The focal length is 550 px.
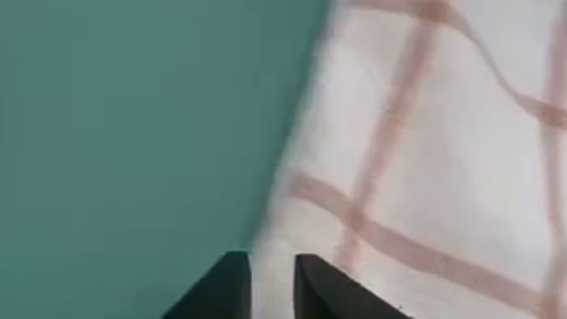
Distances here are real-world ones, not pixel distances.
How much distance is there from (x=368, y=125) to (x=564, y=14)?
3.78 inches

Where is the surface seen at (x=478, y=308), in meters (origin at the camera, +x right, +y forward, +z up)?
(0.058, 0.168, -0.045)

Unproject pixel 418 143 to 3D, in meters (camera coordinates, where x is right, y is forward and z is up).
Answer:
(0.044, 0.189, 0.005)

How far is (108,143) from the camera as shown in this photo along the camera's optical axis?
0.556 ft

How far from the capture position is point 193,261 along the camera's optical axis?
15.9 cm

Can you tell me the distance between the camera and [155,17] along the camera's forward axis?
0.633ft

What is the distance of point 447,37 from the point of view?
0.681ft

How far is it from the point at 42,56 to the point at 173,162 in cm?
6.0

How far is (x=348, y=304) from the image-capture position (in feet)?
0.267

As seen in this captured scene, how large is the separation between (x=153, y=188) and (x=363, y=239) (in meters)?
0.067

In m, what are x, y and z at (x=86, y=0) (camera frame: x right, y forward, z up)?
(-0.071, 0.191, 0.057)

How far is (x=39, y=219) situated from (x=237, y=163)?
2.51 inches

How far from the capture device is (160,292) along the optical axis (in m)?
0.153

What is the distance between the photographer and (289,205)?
17.1cm

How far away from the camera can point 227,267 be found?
0.310 feet

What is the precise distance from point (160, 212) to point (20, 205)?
4.2 cm

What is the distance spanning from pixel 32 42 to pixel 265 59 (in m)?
0.081

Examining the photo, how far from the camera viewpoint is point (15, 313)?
14.3cm
